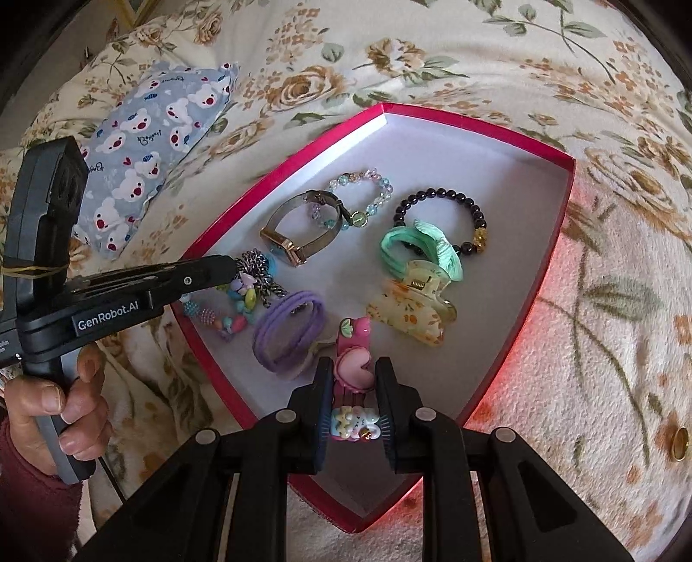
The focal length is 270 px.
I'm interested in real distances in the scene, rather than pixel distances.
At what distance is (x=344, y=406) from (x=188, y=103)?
68.3 centimetres

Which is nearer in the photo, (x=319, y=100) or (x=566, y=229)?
(x=566, y=229)

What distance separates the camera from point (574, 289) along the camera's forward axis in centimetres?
11.9

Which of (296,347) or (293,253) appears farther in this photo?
(293,253)

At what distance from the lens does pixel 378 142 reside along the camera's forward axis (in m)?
0.24

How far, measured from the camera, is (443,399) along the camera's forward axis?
0.364 feet

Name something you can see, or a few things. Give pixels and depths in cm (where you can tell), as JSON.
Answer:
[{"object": "dark bead bracelet", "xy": [451, 194]}, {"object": "pastel bead bracelet", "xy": [368, 185]}, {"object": "gold watch", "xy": [285, 248], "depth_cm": 16.0}, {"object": "pink hair clip", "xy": [353, 368], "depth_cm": 11.5}, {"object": "small gold ring", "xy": [679, 440]}, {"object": "red box", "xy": [277, 166]}]

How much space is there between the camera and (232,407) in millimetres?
112

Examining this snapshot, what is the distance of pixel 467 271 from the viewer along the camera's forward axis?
14.4cm

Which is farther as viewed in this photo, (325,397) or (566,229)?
(566,229)

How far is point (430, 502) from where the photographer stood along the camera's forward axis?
0.05m

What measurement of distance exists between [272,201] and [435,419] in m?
0.21

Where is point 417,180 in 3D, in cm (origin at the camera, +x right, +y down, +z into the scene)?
(5.3, -9.4, 19.6)

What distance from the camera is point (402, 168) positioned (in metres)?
0.21

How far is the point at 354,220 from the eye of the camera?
0.18 m

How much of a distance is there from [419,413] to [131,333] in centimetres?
30.9

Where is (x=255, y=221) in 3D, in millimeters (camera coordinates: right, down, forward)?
(-83, -65, 214)

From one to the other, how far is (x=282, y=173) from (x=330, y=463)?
22.0 cm
